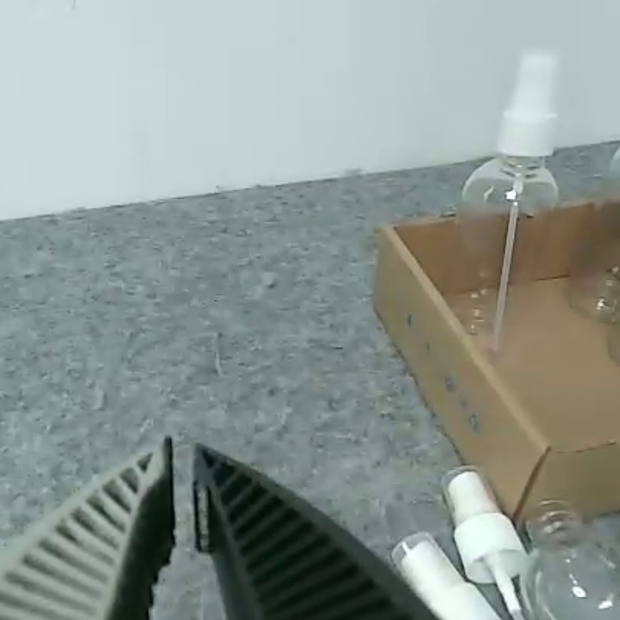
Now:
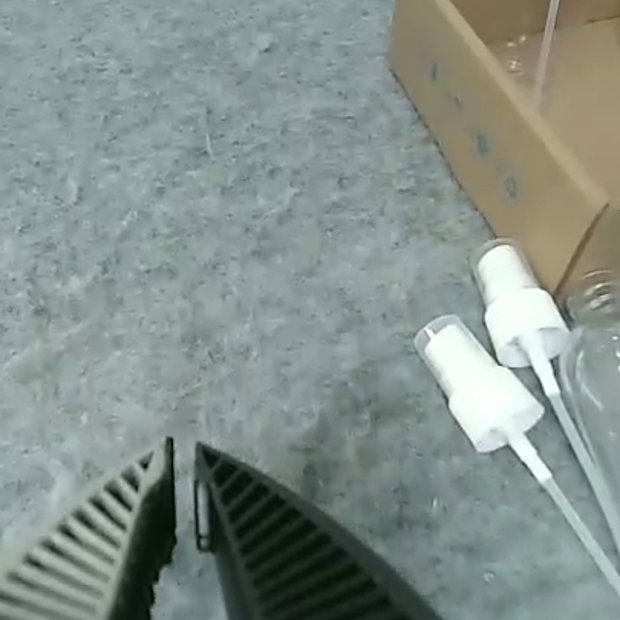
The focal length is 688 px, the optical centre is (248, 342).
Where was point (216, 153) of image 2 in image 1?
[224, 372]
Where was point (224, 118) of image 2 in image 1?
[232, 342]
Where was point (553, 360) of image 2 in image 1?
[514, 579]
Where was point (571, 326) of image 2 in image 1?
[529, 549]
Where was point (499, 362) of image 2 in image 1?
[467, 577]
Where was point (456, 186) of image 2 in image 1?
[430, 413]
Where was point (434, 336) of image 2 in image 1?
[409, 551]
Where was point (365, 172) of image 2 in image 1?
[351, 396]
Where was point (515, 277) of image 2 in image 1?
[479, 502]
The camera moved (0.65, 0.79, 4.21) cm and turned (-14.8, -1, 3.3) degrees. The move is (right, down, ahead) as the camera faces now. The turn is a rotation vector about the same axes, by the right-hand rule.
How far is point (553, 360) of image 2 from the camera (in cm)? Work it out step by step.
Same point in image 1: (514, 579)
Lens distortion: small
With the camera's turn undone = (514, 579) rotated by (14.8, 1, -3.3) degrees = (522, 379)
Shift in x = 522 - 553 = -31 px
Pixels from centre = 522 - 248 = 274 px
Depth = (focal length * move right - pixels from centre * move ahead) / shift = (688 * 0.65 - 274 * 4.21) / (-31) = (447.2 - 1153.54) / (-31) = -706.34 / (-31) = 22.8 cm
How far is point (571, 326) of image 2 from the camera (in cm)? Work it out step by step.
Same point in image 1: (529, 549)
Lens distortion: small
With the camera's turn undone = (529, 549) rotated by (14.8, 1, -3.3) degrees = (538, 350)
Shift in x = 538 - 571 = -33 px
Pixels from centre = 538 - 248 = 290 px
Depth = (focal length * move right - pixels from centre * move ahead) / shift = (688 * 0.65 - 290 * 4.21) / (-33) = (447.2 - 1220.9) / (-33) = -773.7 / (-33) = 23.4 cm
